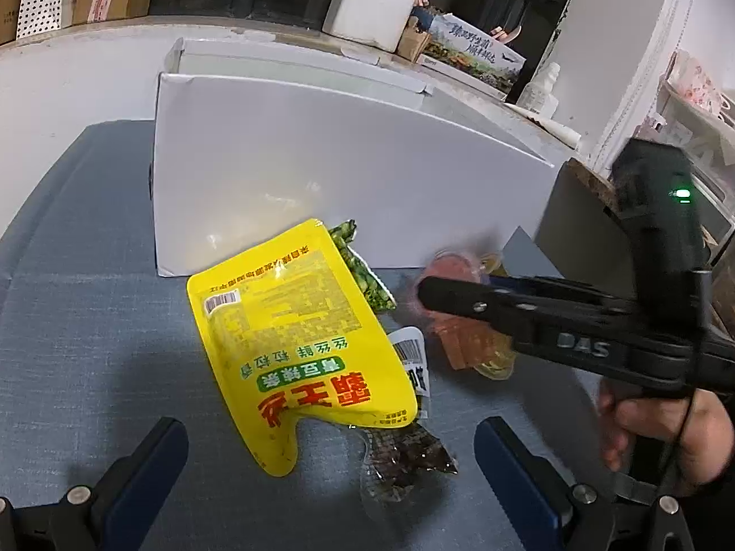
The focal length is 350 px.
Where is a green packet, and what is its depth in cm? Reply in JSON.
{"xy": [369, 284], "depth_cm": 20.3}
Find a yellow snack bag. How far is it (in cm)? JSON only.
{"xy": [295, 346], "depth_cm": 15.8}
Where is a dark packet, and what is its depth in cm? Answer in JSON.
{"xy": [408, 454], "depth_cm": 15.3}
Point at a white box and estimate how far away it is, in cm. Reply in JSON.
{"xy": [312, 187], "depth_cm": 18.0}
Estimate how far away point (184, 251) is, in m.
0.183
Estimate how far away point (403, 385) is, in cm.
15.1
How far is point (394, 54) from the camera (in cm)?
63.9
